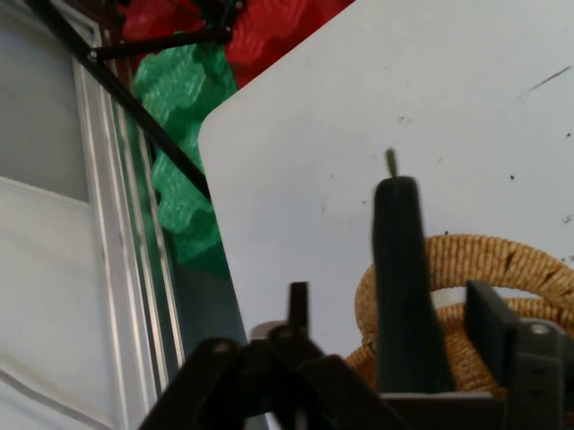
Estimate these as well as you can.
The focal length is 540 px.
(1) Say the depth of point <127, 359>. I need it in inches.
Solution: 22.1 in.
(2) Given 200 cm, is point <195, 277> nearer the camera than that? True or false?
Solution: True.
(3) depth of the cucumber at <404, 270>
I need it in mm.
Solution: 221 mm.
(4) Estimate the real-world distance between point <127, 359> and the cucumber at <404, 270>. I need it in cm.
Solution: 41.9 cm.
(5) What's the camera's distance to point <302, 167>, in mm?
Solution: 482 mm.
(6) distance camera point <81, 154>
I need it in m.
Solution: 0.725 m.
